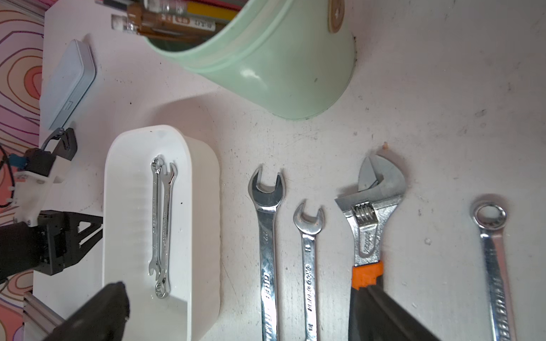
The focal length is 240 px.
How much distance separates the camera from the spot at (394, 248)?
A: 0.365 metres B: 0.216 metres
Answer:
B
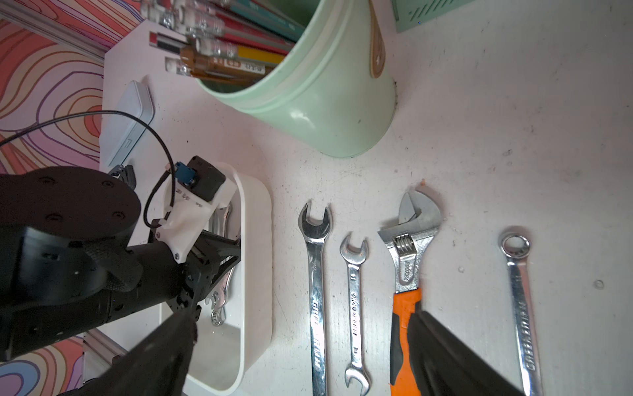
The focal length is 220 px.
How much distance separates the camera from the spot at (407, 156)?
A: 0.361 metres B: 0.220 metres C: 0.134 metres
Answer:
B
